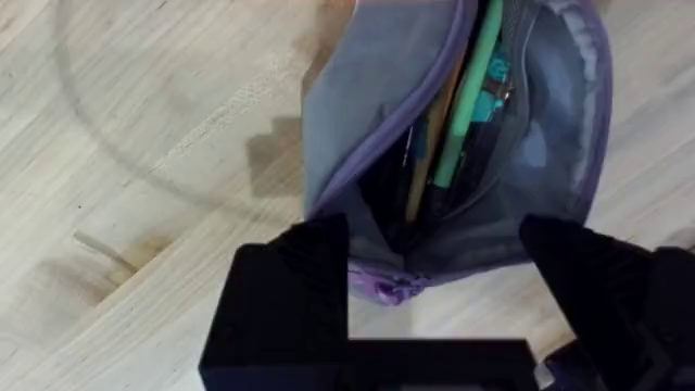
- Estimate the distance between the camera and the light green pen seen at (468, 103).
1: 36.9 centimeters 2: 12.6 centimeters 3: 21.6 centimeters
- 3
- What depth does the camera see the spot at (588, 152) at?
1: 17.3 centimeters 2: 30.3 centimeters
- 1
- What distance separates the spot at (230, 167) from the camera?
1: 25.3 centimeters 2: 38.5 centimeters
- 1
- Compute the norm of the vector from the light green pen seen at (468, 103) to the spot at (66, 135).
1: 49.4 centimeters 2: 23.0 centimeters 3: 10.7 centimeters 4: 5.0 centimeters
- 2
